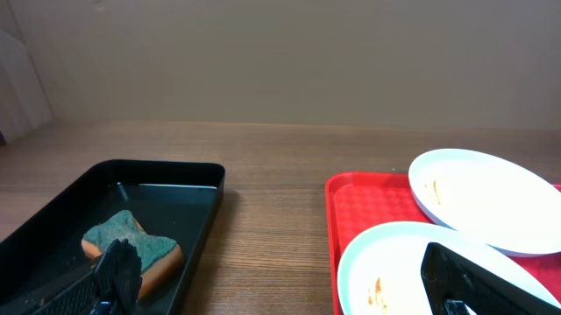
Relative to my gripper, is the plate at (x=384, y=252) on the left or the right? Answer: Right, no doubt.
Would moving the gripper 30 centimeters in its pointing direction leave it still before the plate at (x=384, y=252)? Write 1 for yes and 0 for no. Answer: 0
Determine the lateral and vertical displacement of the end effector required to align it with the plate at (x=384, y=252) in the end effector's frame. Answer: Move 11.1 centimeters to the right and 15.3 centimeters down.
